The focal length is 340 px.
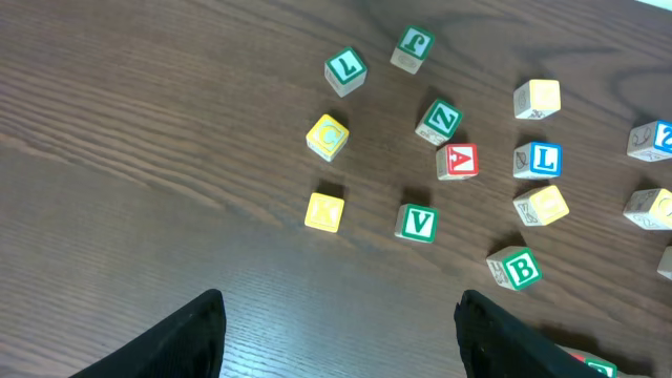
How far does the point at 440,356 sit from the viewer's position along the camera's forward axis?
1.062 feet

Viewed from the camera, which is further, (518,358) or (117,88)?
(117,88)

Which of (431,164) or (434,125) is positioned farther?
(431,164)

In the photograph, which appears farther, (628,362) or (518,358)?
(628,362)

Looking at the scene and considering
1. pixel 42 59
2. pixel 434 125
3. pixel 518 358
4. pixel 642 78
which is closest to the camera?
pixel 518 358

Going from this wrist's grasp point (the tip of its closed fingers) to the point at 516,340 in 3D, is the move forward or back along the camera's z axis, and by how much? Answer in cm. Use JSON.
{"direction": "back", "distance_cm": 3.0}

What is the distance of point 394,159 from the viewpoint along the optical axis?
345 millimetres

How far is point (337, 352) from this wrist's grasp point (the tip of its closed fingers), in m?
0.254

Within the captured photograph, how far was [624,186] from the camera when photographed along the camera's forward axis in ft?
1.159

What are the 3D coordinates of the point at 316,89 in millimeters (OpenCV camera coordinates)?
(-23, -102, 351)

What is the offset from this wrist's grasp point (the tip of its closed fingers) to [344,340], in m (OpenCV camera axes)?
(0.007, 0.109, 0.226)

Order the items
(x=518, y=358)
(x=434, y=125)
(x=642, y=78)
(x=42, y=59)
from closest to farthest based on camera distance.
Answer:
(x=518, y=358) < (x=434, y=125) < (x=42, y=59) < (x=642, y=78)

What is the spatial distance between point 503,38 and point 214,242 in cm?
37.0

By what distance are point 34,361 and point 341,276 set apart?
289mm

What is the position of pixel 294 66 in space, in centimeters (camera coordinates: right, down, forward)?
(-4.6, -12.7, 35.3)

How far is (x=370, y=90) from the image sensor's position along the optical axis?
0.353 meters

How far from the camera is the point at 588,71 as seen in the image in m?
0.368

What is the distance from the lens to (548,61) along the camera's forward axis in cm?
36.7

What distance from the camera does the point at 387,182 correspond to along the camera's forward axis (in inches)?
13.46

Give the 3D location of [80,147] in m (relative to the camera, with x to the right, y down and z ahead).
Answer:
(-0.254, -0.041, 0.332)

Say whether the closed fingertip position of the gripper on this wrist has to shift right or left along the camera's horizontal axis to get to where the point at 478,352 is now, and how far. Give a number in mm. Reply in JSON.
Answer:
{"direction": "right", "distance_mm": 35}

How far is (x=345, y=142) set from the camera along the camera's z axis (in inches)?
12.99

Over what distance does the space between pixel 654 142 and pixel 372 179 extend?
0.907ft

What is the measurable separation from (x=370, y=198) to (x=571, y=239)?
0.210m

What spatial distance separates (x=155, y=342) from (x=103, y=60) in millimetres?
383

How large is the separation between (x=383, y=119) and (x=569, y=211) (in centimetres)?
21.3

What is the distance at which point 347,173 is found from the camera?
341 millimetres
